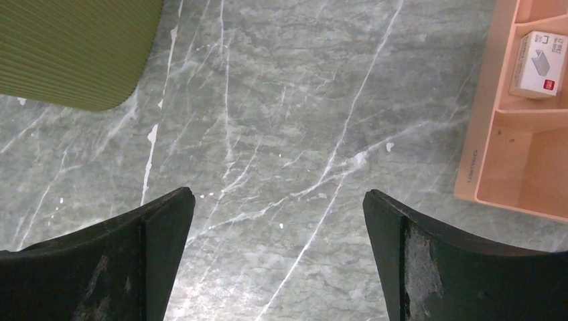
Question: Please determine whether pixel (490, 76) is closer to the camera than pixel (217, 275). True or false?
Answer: True.

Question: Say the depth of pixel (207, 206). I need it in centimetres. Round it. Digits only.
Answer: 32

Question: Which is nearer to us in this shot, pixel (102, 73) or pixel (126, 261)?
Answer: pixel (126, 261)

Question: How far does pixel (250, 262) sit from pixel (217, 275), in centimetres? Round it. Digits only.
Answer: 4

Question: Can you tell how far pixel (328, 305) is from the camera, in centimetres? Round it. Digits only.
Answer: 30

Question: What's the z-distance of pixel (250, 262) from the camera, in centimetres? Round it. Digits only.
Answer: 31

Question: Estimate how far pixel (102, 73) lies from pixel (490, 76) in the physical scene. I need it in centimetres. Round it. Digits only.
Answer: 37

